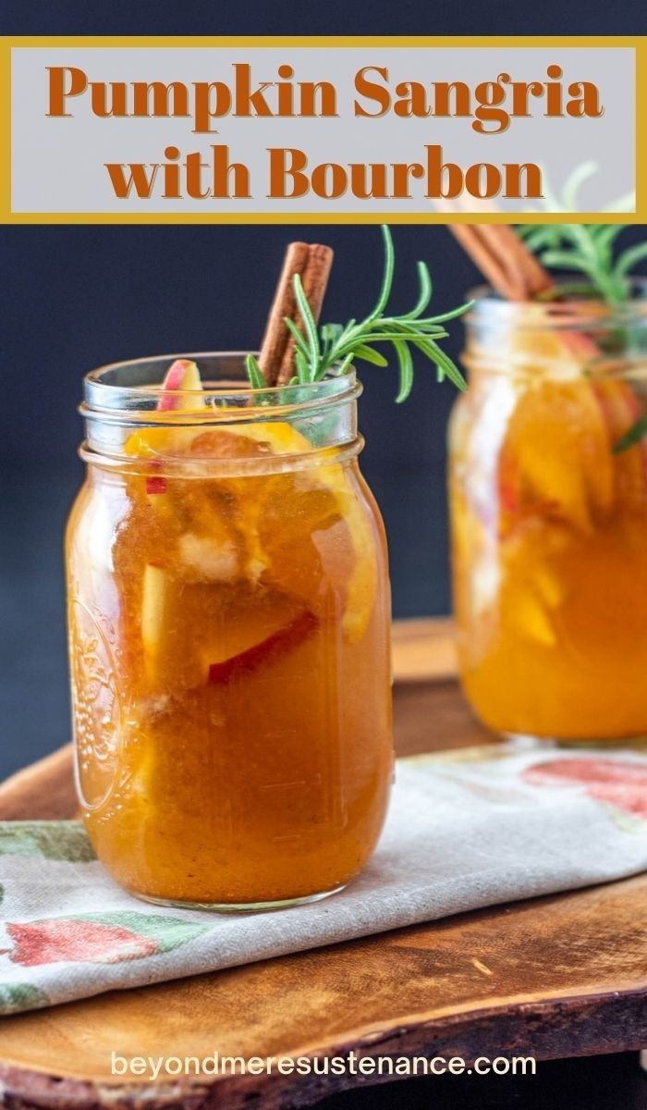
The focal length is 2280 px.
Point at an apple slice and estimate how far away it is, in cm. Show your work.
Position in the image: (176, 403)
Edge pixels: (149, 495), (189, 359)
Apparent size = sqrt((189 - 149)^2 + (495 - 359)^2) = 142 px
Physical size ≈ 3.4 cm
Depth = focal length * physical size / apparent size = 2280 * 3.4 / 142 = 54.6 cm
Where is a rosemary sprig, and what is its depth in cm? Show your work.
Position in the image: (369, 334)
Edge pixels: (247, 361), (470, 305)
Apparent size = sqrt((470 - 247)^2 + (361 - 305)^2) = 230 px
Physical size ≈ 5.5 cm
Depth = focal length * physical size / apparent size = 2280 * 5.5 / 230 = 54.5 cm
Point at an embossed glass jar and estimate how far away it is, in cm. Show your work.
Position in the image: (226, 638)
Edge pixels: (213, 354), (244, 905)
Apparent size = sqrt((244 - 213)^2 + (905 - 354)^2) = 552 px
Physical size ≈ 13.0 cm
Depth = focal length * physical size / apparent size = 2280 * 13.0 / 552 = 53.7 cm
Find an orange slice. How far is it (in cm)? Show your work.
Position in the image: (278, 511)
Edge pixels: (145, 427), (374, 587)
Apparent size = sqrt((374 - 145)^2 + (587 - 427)^2) = 279 px
Physical size ≈ 6.5 cm
Depth = focal length * physical size / apparent size = 2280 * 6.5 / 279 = 53.1 cm
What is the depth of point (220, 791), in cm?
53.4
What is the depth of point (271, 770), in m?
0.535
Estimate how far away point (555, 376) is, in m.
0.665
